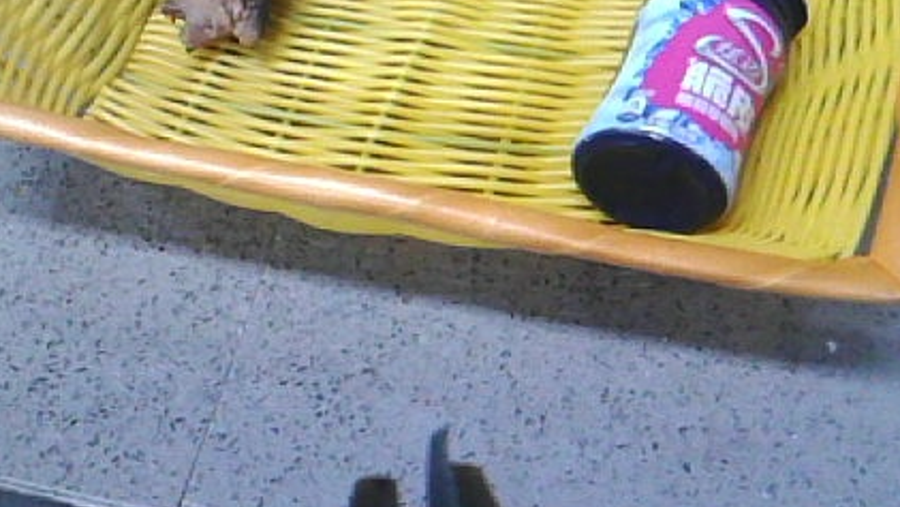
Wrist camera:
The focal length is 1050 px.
Input: teleop here, will the pink label located at (715,71) fit between the pads at 2.3 centimetres open? Write 1 for yes and 0 for no.
Output: 0
Input: depth of the pink label located at (715,71)
Output: 30.5 centimetres
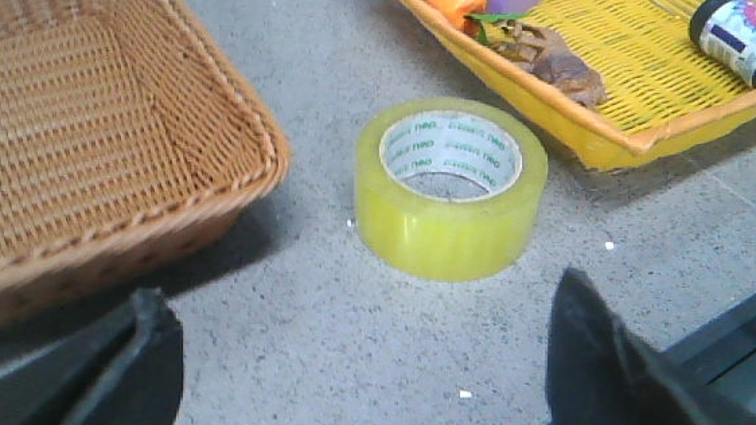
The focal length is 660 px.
Input: teleop here, will the tape located at (432,236) fit between the pads at 7 centimetres open? Write 1 for yes and 0 for no.
Output: 0
Input: depth of the tape located at (432,236)
Output: 34.5 centimetres
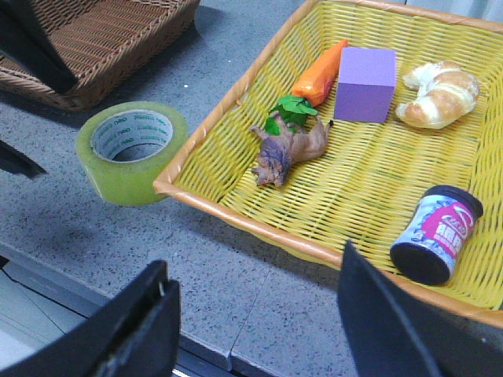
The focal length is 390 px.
Input: teleop here, will the purple cube located at (367,72) fit between the pads at 3.1 centimetres open? Write 1 for yes and 0 for no.
Output: 0
Input: depth of the purple cube located at (367,72)
Output: 42.8 centimetres
